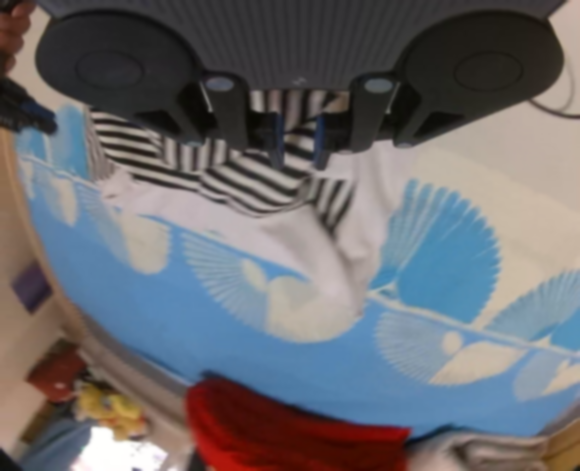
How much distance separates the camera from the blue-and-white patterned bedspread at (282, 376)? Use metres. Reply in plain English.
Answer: The camera is 0.511 metres from the blue-and-white patterned bedspread at (282, 376).
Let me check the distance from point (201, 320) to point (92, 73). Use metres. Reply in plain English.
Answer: Roughly 0.524 metres.
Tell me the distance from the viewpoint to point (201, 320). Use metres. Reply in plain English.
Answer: Somewhere near 0.498 metres.
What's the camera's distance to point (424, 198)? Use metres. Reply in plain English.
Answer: It's roughly 0.247 metres from the lens.
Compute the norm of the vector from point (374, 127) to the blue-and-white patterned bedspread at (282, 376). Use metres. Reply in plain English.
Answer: Approximately 0.556 metres.
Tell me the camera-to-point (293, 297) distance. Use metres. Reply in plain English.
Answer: Looks like 0.377 metres.
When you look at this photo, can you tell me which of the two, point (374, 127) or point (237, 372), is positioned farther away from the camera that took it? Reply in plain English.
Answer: Point (237, 372) sits farther back.
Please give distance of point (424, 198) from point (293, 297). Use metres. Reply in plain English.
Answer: Roughly 0.226 metres in a straight line.
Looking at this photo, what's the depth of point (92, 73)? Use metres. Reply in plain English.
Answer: Approximately 0.045 metres.
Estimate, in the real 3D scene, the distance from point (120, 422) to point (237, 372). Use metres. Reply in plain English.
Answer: Looks like 0.995 metres.
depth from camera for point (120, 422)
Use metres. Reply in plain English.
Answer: That's 0.856 metres.
